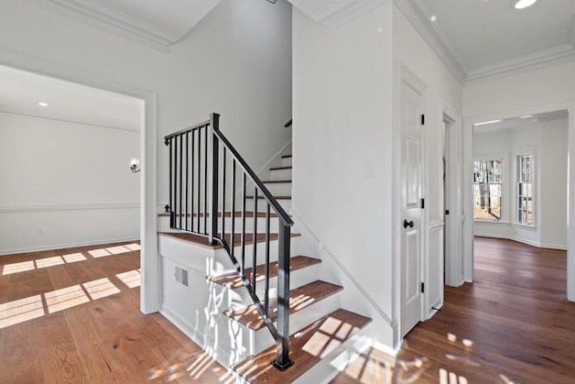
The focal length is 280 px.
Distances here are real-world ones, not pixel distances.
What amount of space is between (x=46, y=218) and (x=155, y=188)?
187 inches

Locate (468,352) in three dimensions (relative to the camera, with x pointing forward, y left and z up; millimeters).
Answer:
(2003, -1315, -1163)

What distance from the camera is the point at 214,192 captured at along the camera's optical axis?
6.75 feet

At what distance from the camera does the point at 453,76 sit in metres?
3.35

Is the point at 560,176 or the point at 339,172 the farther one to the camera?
the point at 560,176

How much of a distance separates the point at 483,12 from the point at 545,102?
1.61 meters

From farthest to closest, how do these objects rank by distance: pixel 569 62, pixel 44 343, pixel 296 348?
pixel 569 62, pixel 44 343, pixel 296 348

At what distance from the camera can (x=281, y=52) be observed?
418cm

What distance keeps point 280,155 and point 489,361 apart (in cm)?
306

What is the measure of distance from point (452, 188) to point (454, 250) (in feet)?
2.55

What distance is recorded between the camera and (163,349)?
6.84 ft

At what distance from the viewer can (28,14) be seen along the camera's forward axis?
2.06 metres

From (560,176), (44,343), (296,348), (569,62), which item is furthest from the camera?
(560,176)

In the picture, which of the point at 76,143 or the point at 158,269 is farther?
the point at 76,143

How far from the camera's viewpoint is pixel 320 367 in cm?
165

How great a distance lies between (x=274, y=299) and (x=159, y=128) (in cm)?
198

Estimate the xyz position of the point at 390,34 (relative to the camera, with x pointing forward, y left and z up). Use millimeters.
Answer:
(2008, -754, 1152)

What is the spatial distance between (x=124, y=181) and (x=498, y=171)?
9.57m

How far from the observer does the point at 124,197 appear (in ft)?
22.2

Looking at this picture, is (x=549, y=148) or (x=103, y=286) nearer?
(x=103, y=286)

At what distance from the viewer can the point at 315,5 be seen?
225cm

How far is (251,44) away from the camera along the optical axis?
3.74 metres

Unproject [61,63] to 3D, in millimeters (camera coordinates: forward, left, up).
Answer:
(2189, 1787, 1017)
